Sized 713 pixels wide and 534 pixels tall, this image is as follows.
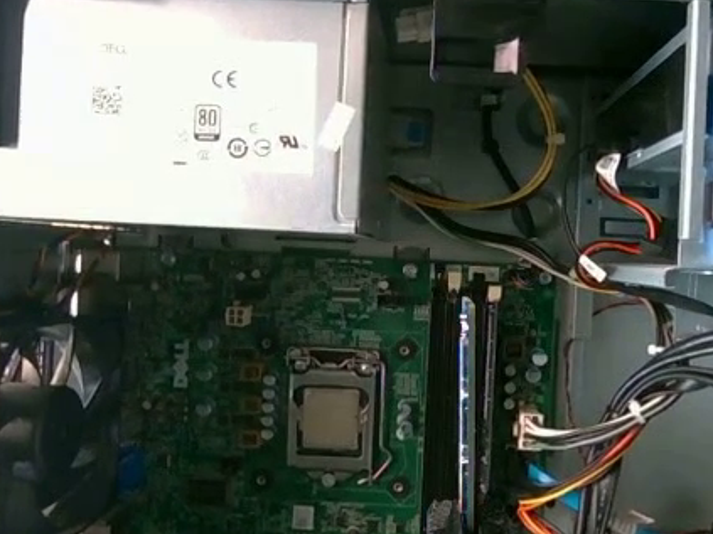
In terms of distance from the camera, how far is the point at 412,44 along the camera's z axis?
34.0cm

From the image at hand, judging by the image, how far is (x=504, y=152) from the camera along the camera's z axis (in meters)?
0.364

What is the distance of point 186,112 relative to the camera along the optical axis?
227mm

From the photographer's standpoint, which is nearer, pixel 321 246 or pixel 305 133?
pixel 305 133

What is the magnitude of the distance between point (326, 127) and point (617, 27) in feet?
0.401

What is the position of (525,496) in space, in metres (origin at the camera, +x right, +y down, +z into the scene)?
(0.084, 0.114, 0.324)

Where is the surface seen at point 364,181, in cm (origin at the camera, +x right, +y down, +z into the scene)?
(0.3, -3.0, 23.3)

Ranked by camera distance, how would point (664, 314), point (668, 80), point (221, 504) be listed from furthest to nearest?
point (221, 504) → point (664, 314) → point (668, 80)

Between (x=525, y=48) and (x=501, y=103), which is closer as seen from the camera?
(x=525, y=48)

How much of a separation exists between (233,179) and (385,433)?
0.622ft

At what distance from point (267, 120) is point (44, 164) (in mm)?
76

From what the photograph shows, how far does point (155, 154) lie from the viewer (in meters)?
0.228

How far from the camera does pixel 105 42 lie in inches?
9.03

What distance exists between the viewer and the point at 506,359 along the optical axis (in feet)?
1.138

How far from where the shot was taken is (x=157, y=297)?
376 millimetres

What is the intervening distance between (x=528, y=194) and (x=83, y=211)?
196mm

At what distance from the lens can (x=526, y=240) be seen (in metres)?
0.351

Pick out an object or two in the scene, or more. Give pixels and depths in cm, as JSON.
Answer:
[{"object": "power supply", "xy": [167, 108], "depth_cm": 22.8}, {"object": "motherboard", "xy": [228, 413], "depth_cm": 37.2}]
